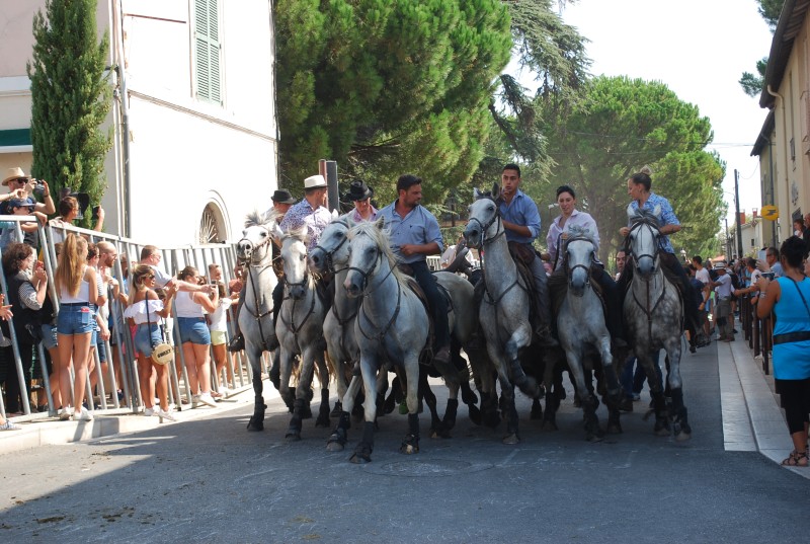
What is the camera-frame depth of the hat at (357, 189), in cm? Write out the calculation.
Edges: (345, 194), (373, 194)
Real size parallel to the image plane ≈ 26.5 cm
Size in pixels = 373 - 345 = 28 px
Focal length ≈ 1350 px
Distance from the camera = focal length · real size / size in pixels = 1350 · 26.5 / 28 = 1277.7 cm
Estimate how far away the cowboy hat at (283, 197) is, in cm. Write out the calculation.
Edges: (271, 198), (295, 200)
Real size parallel to the image plane ≈ 25.7 cm
Size in pixels = √((295 - 271)² + (200 - 198)²) = 24 px
Distance from the camera = focal length · real size / size in pixels = 1350 · 25.7 / 24 = 1445.6 cm
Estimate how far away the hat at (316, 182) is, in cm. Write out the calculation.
Edges: (303, 183), (326, 180)
Real size parallel to the image plane ≈ 21.4 cm
Size in pixels = √((326 - 303)² + (183 - 180)²) = 23 px
Distance from the camera = focal length · real size / size in pixels = 1350 · 21.4 / 23 = 1256.1 cm
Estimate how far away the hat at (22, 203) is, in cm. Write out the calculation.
Edges: (5, 202), (36, 205)
Real size parallel to the image plane ≈ 29.6 cm
Size in pixels = √((36 - 5)² + (205 - 202)²) = 31 px
Distance from the camera = focal length · real size / size in pixels = 1350 · 29.6 / 31 = 1289.0 cm
